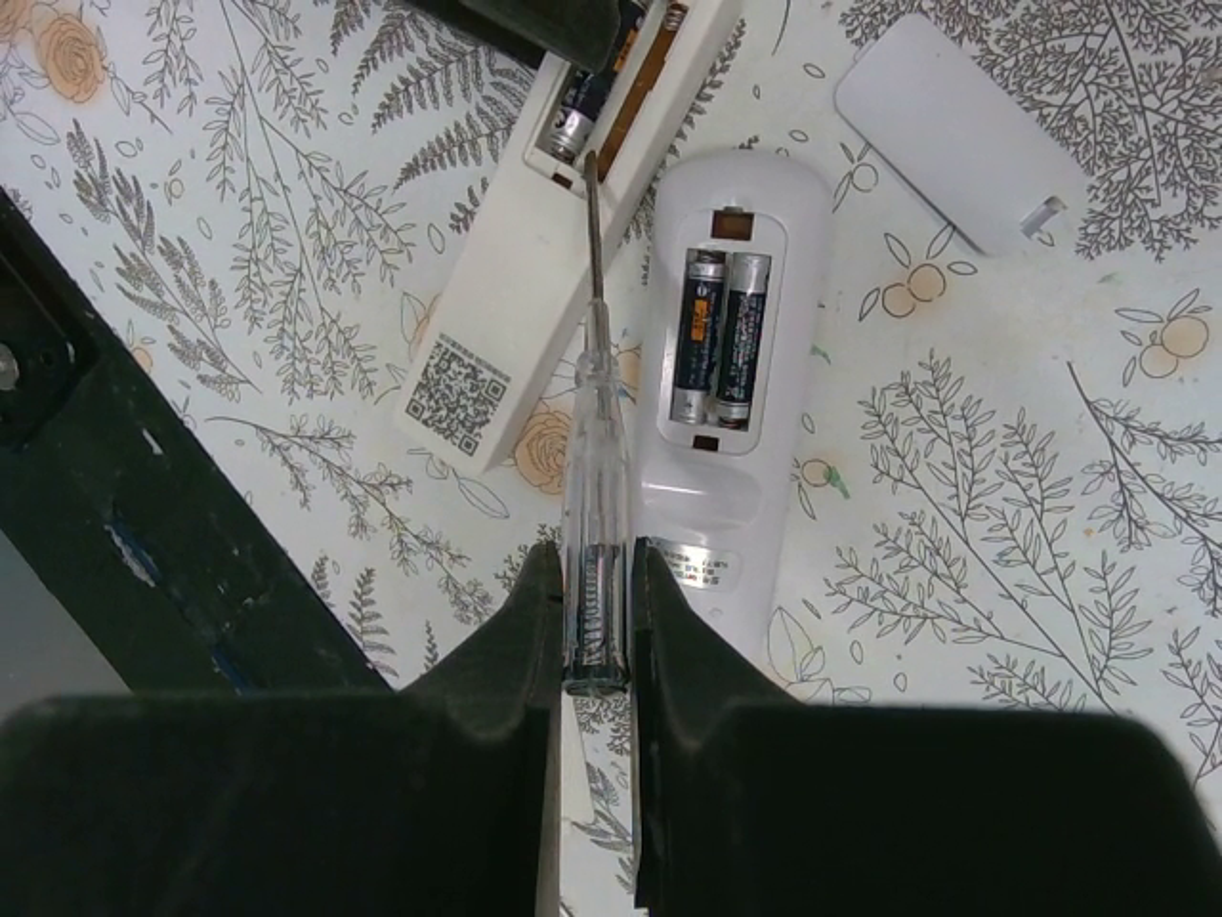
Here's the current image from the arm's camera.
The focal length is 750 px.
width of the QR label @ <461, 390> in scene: 0.025 m
